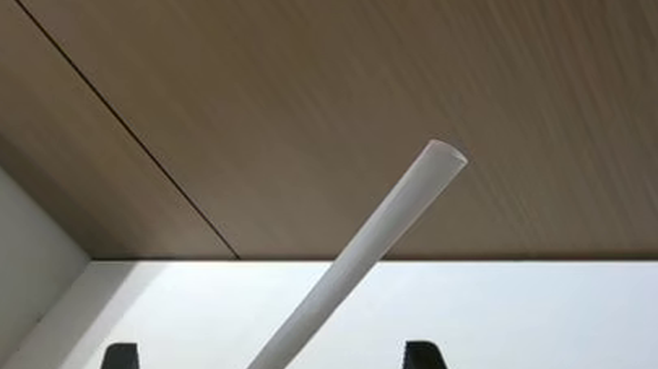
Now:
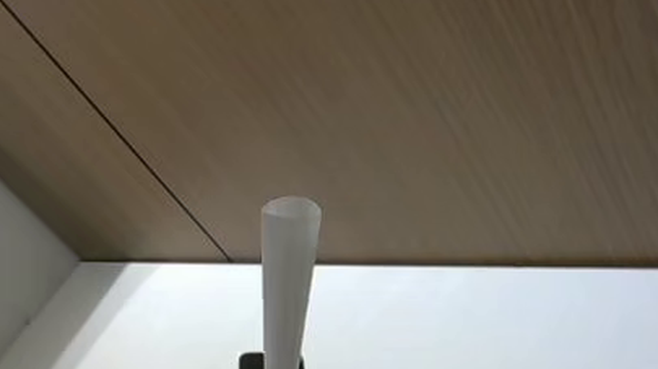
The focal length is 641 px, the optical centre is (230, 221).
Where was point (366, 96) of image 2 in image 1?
[372, 95]
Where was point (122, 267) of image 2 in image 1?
[132, 265]
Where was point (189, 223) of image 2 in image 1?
[199, 221]
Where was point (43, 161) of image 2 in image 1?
[56, 161]
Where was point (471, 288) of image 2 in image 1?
[473, 281]
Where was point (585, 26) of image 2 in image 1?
[579, 27]
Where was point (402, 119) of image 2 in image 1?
[406, 117]
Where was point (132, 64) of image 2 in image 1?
[146, 64]
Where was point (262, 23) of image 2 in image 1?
[273, 25]
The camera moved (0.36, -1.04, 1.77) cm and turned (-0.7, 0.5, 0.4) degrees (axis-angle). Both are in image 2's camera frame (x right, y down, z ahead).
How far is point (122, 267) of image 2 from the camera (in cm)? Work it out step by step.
In image 1: (132, 265)
Lens distortion: small
Corrected for the turn = (132, 265) rotated by (0.7, -0.5, -0.4) degrees = (127, 258)
Disparity in y = 258 - 267 = -9 px, too small to triangulate
Depth ≈ 86.0 cm
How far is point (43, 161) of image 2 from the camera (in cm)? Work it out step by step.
In image 1: (56, 161)
Lens distortion: small
Corrected for the turn = (56, 161) rotated by (0.7, -0.5, -0.4) degrees = (49, 154)
Disparity in y = 154 - 161 = -7 px, too small to triangulate
Depth ≈ 77.0 cm
